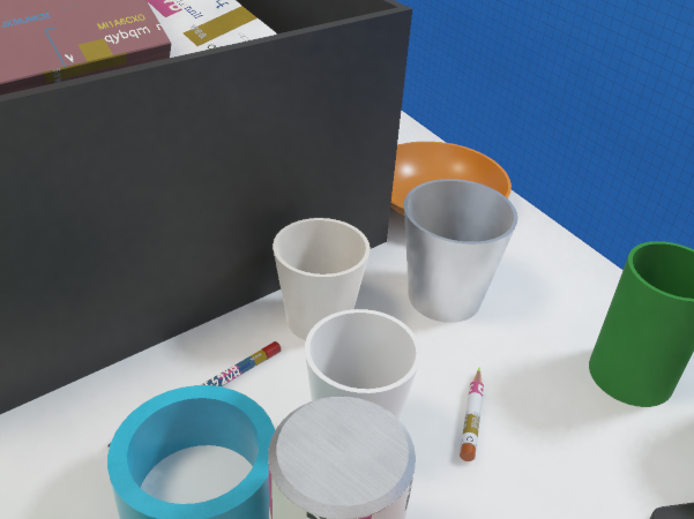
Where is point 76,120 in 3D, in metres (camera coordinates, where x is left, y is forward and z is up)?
(0.156, 0.429, 0.080)

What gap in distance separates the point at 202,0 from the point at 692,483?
0.533m

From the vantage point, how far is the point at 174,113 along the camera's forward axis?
0.468 m

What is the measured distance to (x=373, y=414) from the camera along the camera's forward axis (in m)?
0.383

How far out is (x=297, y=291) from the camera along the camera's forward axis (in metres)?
0.539

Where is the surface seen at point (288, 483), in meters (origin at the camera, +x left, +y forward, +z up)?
(0.028, 0.348, -0.107)

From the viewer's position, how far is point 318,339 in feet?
1.504

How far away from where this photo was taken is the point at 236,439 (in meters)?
0.483

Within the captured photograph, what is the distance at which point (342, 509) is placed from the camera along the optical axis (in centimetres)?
33.9

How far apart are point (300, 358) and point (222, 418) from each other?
0.335 ft

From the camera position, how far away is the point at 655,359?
51.0 centimetres

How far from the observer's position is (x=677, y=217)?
87.0 cm

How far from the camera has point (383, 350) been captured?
0.478 m

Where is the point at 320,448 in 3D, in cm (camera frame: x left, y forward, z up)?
(1.3, 36.4, -9.4)

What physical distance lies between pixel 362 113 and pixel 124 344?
9.89 inches
